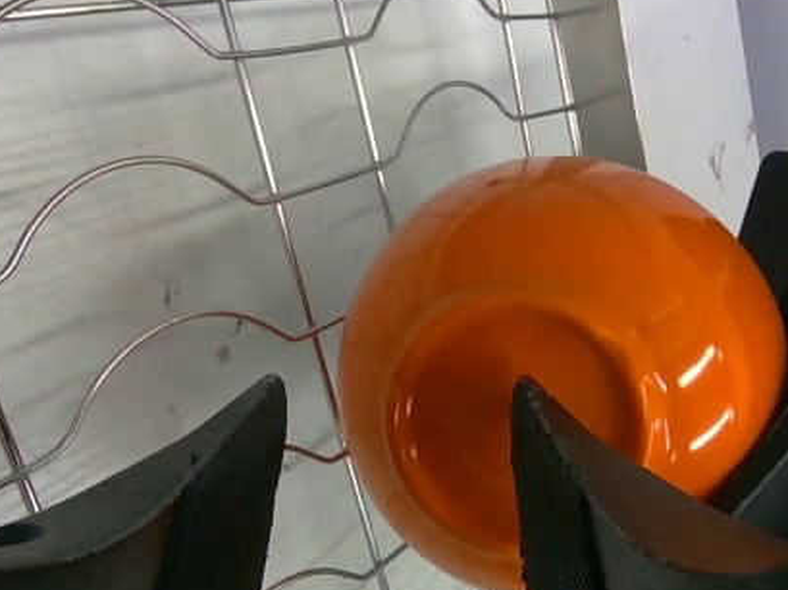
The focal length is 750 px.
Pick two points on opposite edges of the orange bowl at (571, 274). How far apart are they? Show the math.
Physical size ≈ 10.0 cm
Opposite edges: (355, 461), (742, 249)
Apparent size = sqrt((742 - 355)^2 + (461 - 249)^2) = 441 px
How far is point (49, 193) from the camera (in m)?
0.20
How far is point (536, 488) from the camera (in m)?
0.12
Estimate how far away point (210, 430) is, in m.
0.12
